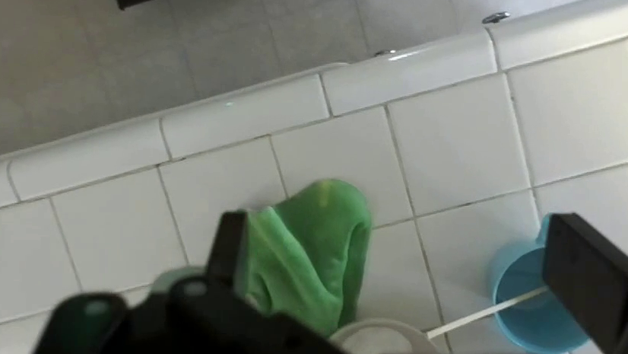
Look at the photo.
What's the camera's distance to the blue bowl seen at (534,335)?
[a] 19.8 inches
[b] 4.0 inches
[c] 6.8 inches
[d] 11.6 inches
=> [a] 19.8 inches
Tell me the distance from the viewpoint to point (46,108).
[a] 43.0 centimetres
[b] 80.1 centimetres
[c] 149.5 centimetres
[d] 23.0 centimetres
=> [c] 149.5 centimetres
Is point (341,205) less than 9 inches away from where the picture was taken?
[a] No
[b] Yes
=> [a] No
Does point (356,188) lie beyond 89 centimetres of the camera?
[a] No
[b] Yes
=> [a] No
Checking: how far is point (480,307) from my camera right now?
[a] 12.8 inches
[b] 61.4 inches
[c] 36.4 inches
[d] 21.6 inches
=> [d] 21.6 inches
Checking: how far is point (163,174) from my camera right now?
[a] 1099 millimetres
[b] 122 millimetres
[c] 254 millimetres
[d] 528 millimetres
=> [d] 528 millimetres
